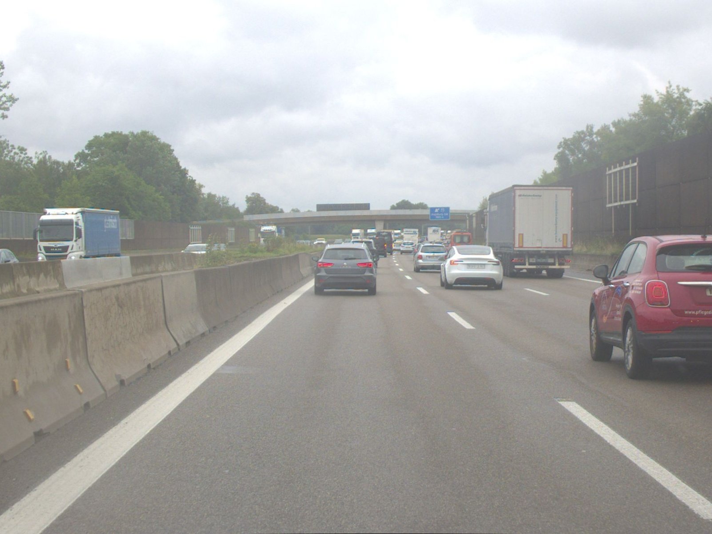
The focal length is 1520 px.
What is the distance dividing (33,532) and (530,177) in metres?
56.8

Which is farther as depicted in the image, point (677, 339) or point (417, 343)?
point (417, 343)

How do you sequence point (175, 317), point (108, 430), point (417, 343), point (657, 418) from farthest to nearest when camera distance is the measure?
point (417, 343) → point (175, 317) → point (657, 418) → point (108, 430)

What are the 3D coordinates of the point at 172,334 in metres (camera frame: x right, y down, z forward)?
(-2.26, 0.82, 18.82)

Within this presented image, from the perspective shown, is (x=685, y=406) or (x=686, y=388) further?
(x=686, y=388)

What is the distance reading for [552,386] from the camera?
15.2 m

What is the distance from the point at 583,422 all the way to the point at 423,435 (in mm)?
1626

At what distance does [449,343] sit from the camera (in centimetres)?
2137

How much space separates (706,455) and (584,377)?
6.15m

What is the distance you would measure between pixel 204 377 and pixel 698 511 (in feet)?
27.5

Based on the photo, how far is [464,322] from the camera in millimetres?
26490

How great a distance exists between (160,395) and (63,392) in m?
2.06

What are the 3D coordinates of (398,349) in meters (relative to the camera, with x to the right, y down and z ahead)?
(0.56, 1.08, 20.29)

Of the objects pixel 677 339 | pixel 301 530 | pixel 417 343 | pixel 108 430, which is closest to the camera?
pixel 301 530

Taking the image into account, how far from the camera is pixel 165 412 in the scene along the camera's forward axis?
12864 mm

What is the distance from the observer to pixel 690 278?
15041 mm

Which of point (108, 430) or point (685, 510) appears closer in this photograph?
point (685, 510)

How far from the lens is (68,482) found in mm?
9263

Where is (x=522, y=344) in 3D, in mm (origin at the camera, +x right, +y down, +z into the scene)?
(2349, 1081, 21514)

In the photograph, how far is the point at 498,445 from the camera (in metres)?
10.9

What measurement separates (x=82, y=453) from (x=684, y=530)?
4347 mm

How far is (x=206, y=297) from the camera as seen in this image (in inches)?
916

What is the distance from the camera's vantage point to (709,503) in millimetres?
8659
